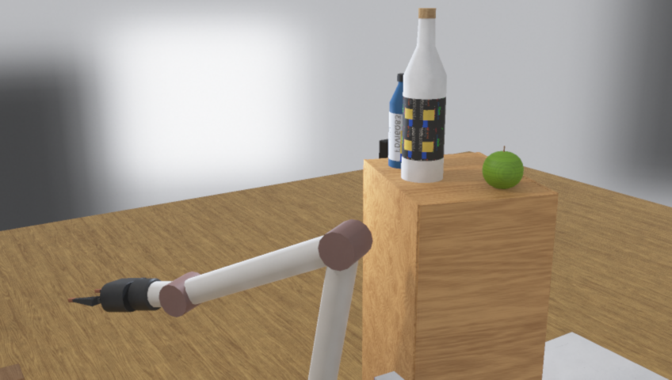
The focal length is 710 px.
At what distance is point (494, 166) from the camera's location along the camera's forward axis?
3.921 feet

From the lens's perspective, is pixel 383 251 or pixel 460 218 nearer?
pixel 460 218

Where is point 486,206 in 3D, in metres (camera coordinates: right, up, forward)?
(0.247, -0.027, 1.168)

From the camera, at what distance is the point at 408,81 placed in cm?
123.0

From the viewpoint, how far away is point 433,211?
1.147 m

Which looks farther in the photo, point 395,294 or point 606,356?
point 606,356

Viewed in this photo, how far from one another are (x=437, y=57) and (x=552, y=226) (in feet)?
1.149

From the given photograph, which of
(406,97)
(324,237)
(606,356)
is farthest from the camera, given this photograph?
(606,356)

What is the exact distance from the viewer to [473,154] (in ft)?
4.814

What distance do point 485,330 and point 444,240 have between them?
7.66 inches

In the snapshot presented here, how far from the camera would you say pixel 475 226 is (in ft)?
3.849

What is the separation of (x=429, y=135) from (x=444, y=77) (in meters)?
0.104

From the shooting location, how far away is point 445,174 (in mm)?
1319

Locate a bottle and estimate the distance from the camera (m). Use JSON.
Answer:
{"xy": [424, 107], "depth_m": 1.226}

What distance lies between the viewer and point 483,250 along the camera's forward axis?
1.190 meters

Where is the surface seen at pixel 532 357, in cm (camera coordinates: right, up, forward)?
(35.4, -30.1, 127.6)

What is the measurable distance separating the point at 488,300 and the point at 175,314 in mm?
578

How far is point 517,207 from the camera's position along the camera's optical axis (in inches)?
46.59
